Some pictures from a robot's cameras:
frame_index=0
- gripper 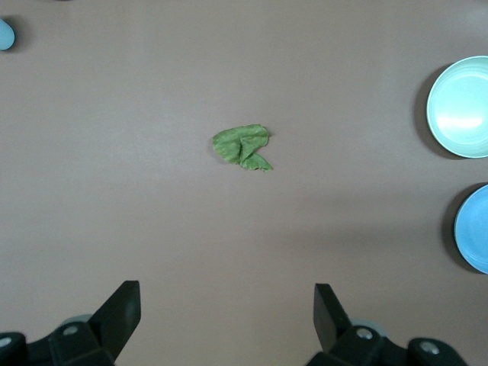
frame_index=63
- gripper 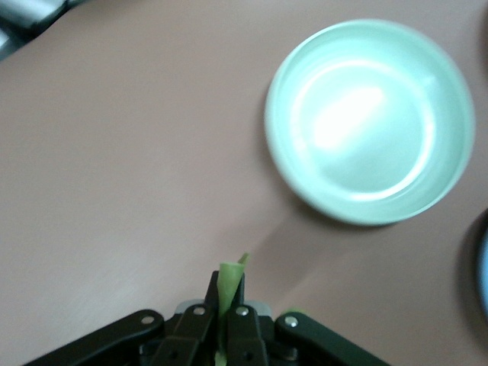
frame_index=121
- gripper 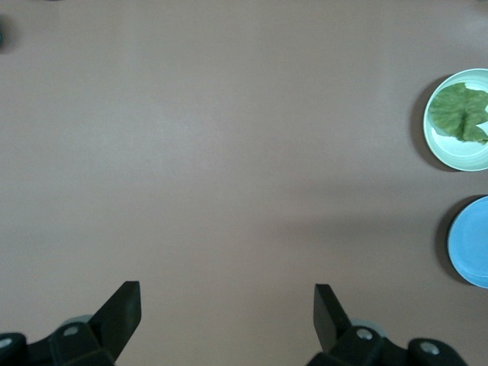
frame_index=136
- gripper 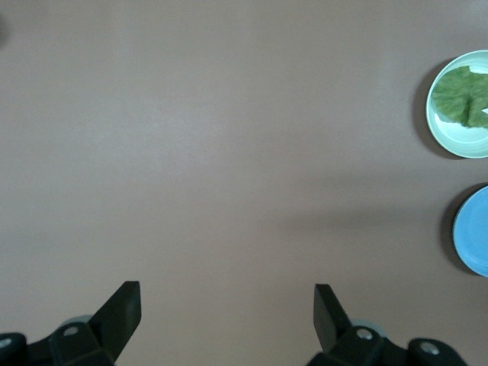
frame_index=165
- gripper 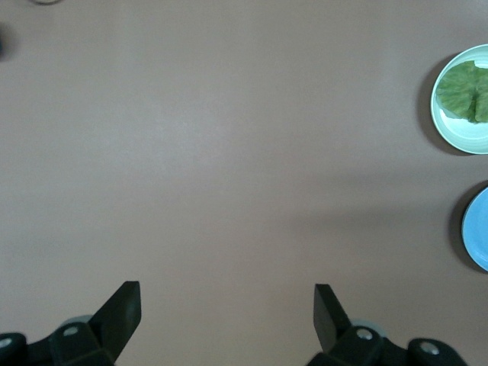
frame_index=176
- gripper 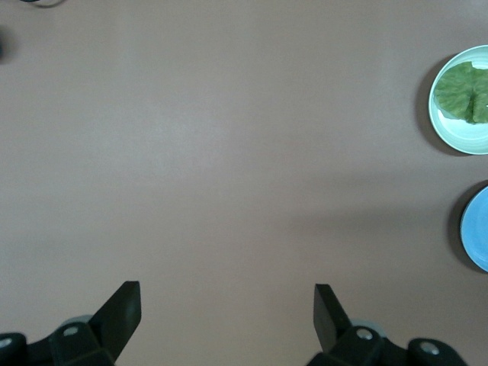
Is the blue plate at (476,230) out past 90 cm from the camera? No
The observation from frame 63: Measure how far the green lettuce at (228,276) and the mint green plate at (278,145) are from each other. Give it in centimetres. About 15.9 cm
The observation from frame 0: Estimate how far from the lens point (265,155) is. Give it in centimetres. About 62.1 cm
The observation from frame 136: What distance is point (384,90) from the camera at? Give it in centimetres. About 57.5 cm
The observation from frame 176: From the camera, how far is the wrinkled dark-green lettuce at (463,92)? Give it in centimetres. About 54.7 cm
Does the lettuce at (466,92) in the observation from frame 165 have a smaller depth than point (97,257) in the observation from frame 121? Yes
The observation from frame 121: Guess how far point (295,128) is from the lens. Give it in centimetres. About 60.1 cm
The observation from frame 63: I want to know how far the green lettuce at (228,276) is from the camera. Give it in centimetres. About 13.4 cm
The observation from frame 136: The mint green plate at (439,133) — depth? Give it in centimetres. About 57.0 cm
